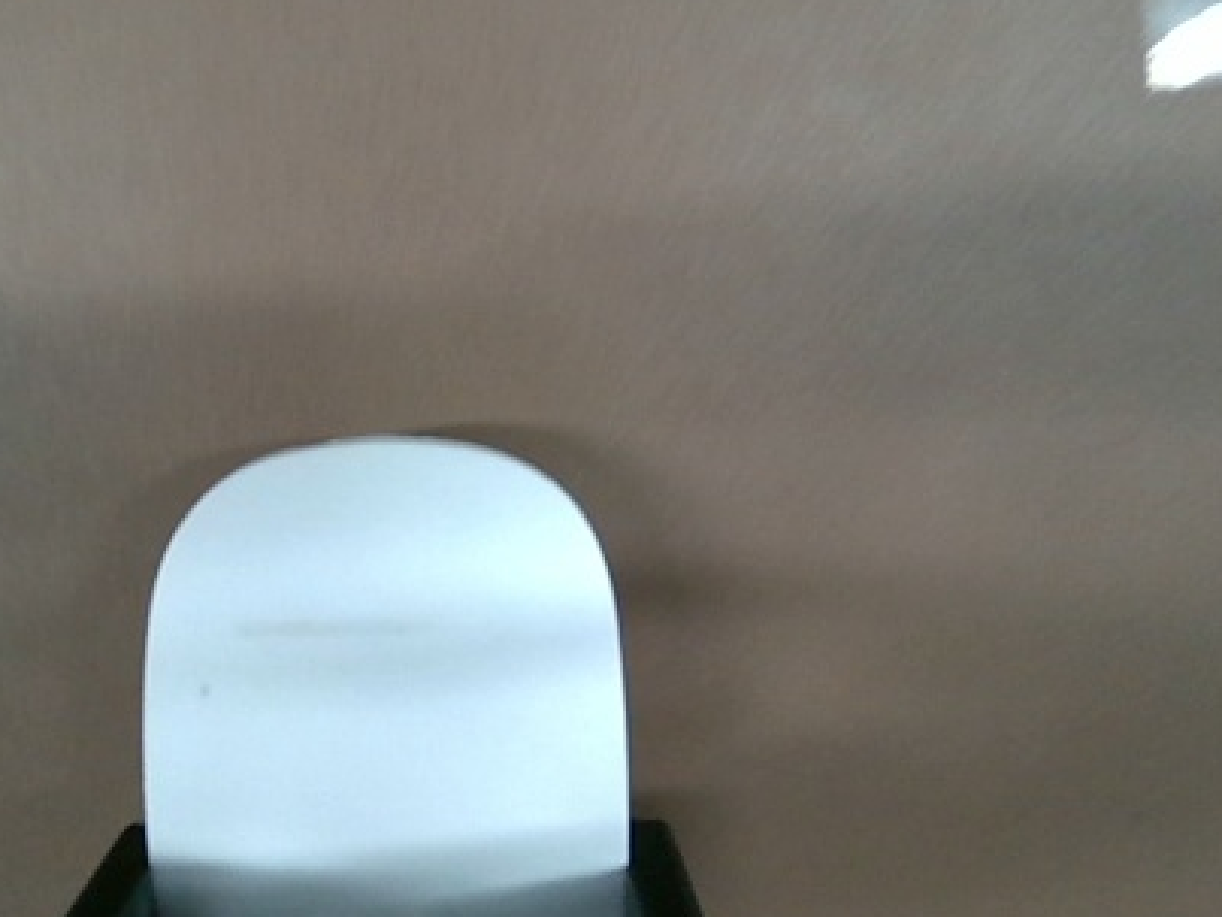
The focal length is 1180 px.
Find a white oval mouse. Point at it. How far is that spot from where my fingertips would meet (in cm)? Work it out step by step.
Where the fingertips would meet: pixel (398, 877), depth ≈ 16.4 cm
White oval mouse: pixel (385, 752), depth ≈ 14.6 cm
Ahead = object depth - fingertip depth = 14.6 - 16.4 = -1.8 cm
Right of the fingertips ≈ 0.0 cm
Down from the fingertips ≈ -2.3 cm
Straight-line distance = sqrt(ahead^2 + right^2 + down^2) = sqrt((-1.8)^2 + 0.0^2 + (-2.3)^2) = 2.9 cm
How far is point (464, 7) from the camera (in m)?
0.142
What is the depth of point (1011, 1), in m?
0.142
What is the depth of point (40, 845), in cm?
16.3
